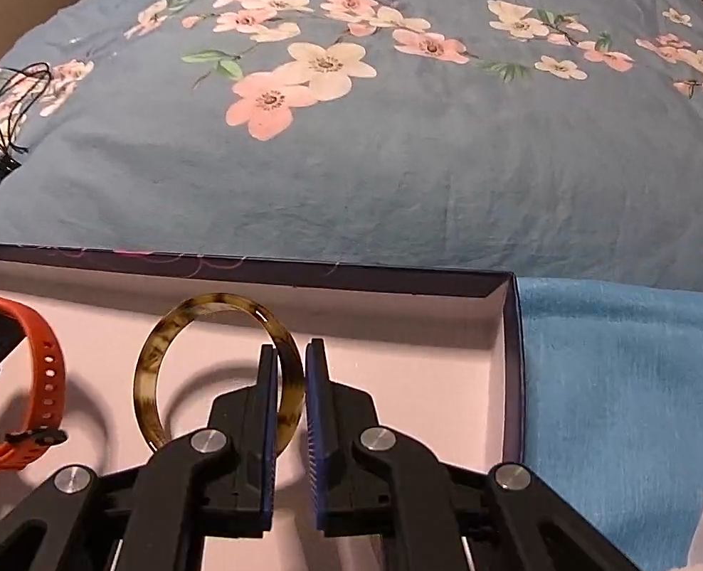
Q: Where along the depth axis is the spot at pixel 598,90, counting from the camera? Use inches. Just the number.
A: 14.2
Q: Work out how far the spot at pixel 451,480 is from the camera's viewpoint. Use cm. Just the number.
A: 7.8
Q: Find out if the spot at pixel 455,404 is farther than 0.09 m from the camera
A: yes
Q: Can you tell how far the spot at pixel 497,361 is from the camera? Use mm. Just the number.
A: 142
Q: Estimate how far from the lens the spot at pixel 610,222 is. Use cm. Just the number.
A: 26.8
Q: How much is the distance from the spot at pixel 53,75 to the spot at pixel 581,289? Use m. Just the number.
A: 0.927
